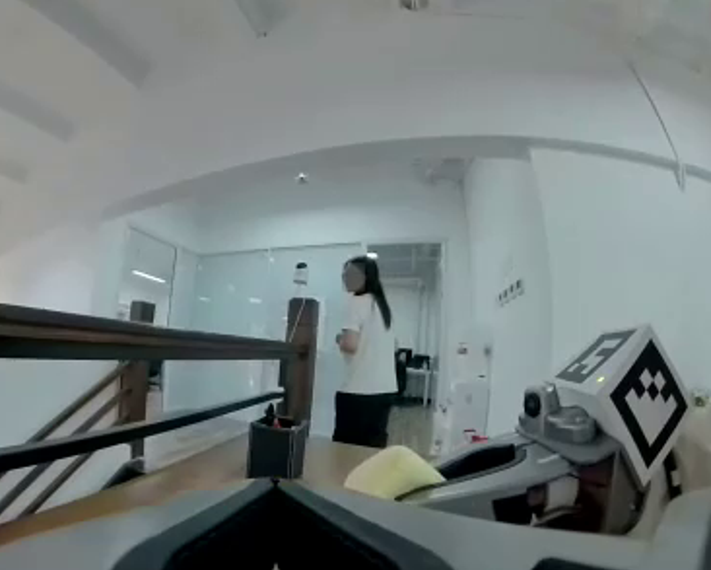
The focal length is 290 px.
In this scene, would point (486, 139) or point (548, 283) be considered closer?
point (548, 283)

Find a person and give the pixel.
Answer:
(364, 353)

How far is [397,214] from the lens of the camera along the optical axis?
401.7 centimetres

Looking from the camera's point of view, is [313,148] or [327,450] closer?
[327,450]

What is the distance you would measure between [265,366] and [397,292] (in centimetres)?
366.3

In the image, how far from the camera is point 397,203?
4.05 m

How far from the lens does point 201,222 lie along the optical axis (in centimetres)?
446.4

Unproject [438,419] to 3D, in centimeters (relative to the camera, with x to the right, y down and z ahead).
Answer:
(99.1, 148.7, 317.1)

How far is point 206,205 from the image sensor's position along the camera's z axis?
14.931ft

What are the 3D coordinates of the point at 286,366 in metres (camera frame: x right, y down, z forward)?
(-0.331, 0.398, 1.369)

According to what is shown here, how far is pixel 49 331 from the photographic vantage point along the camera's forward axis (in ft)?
1.04

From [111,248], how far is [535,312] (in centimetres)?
414.7

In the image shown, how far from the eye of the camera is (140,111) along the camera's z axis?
8.046 ft

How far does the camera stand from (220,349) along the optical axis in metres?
0.83

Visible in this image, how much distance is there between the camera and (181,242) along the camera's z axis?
4048 mm

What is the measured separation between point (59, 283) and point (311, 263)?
3326 millimetres

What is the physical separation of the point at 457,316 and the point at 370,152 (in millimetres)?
2376

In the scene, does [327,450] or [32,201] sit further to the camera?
[32,201]
